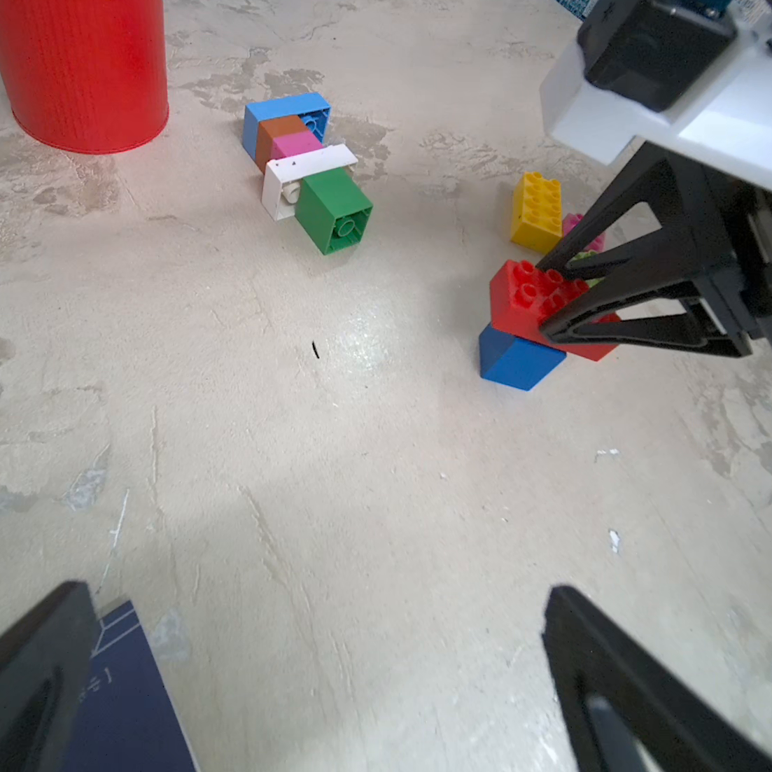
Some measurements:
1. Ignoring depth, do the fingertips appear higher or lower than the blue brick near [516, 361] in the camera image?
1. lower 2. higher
1. lower
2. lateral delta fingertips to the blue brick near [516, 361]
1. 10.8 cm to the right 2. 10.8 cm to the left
1. 10.8 cm to the right
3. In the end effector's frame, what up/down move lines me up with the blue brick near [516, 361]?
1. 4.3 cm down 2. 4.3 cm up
1. 4.3 cm down
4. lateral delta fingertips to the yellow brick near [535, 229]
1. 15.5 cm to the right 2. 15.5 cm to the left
1. 15.5 cm to the right
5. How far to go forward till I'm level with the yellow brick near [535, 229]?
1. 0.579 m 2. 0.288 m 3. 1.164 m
2. 0.288 m
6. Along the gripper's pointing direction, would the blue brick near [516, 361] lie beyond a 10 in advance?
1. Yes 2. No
2. No
